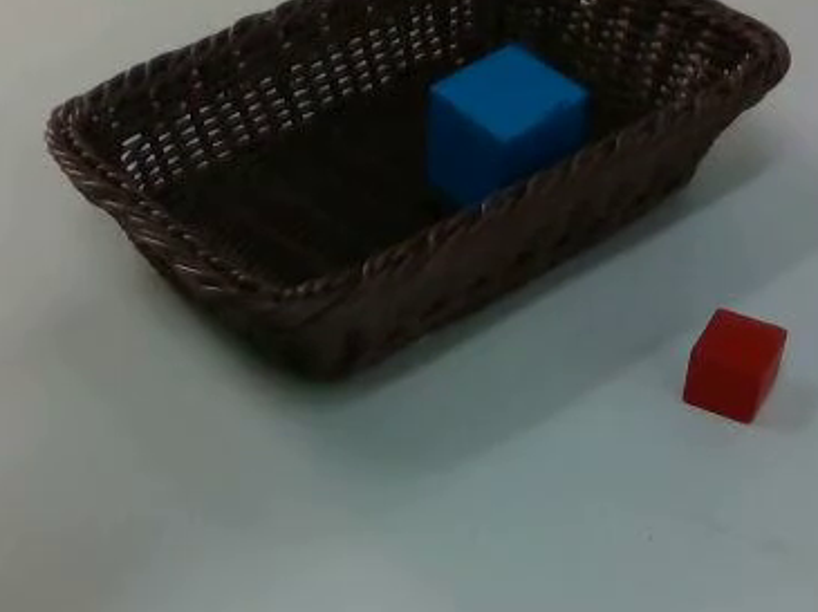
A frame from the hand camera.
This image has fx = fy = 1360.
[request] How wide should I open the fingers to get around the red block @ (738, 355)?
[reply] roughly 3 centimetres
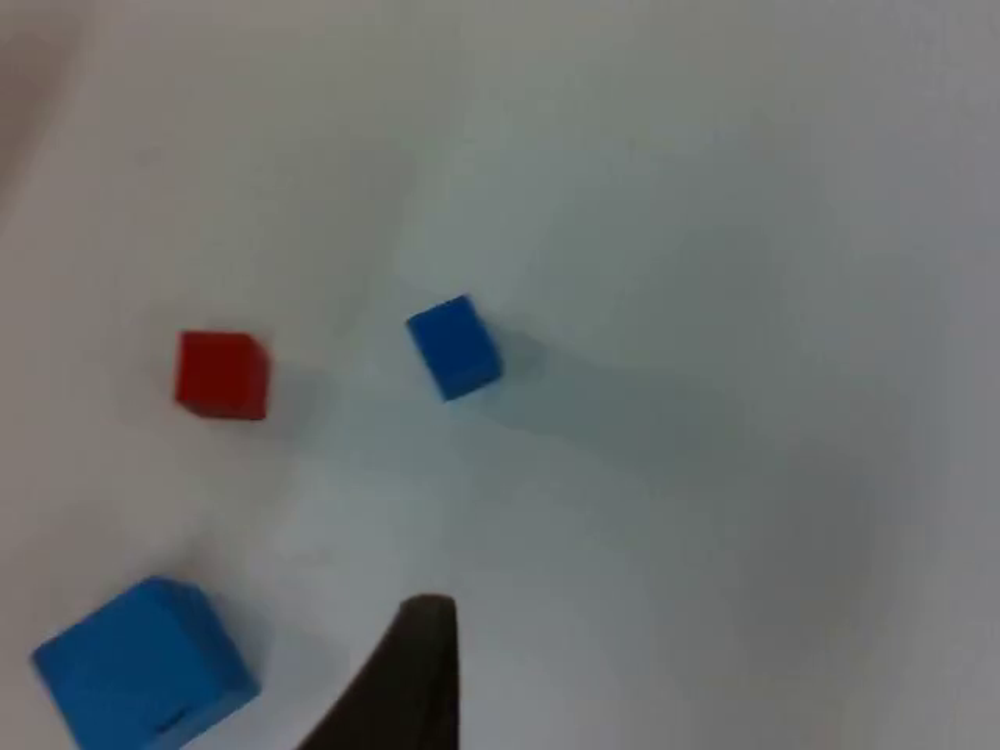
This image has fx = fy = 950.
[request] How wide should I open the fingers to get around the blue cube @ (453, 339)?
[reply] roughly 3 centimetres
